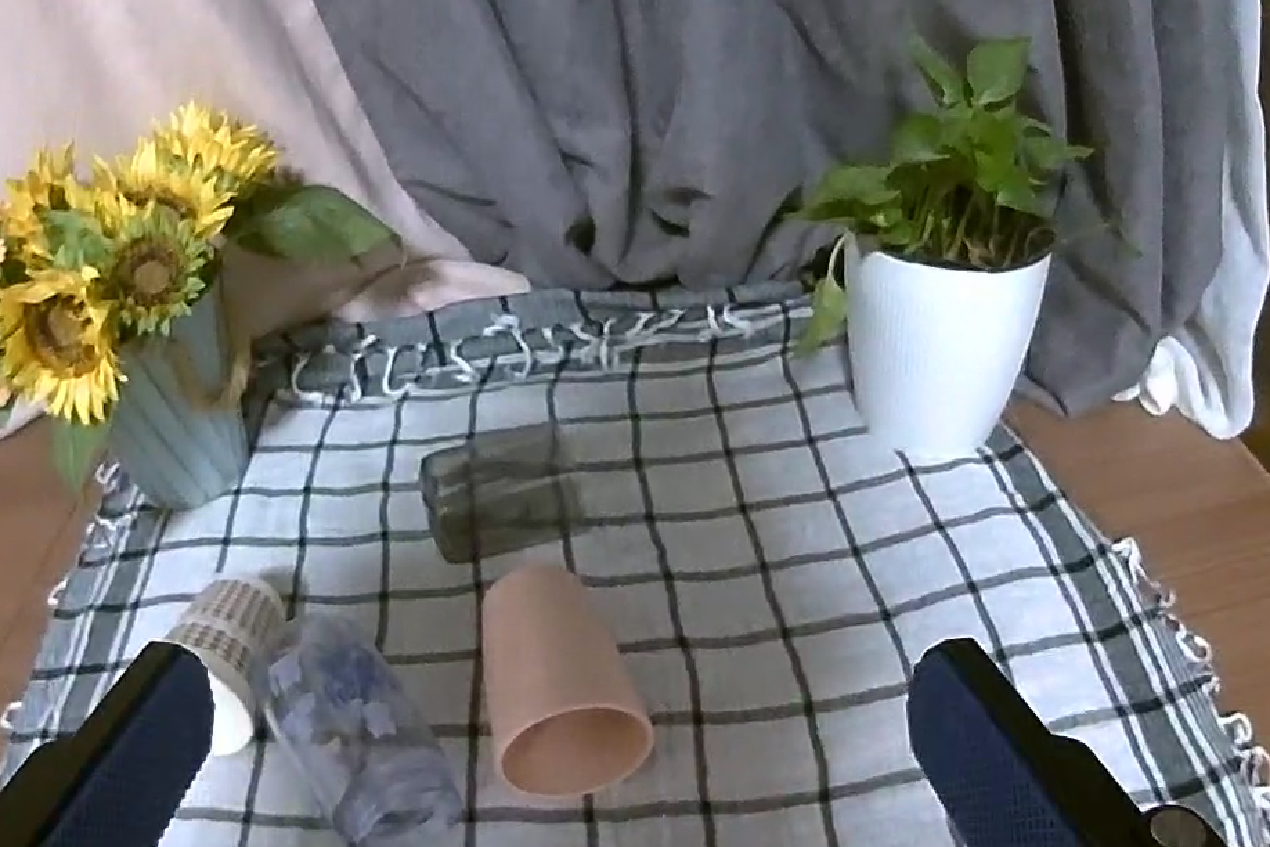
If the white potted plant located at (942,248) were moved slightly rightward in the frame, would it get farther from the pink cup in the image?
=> yes
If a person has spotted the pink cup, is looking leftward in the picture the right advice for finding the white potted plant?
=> no
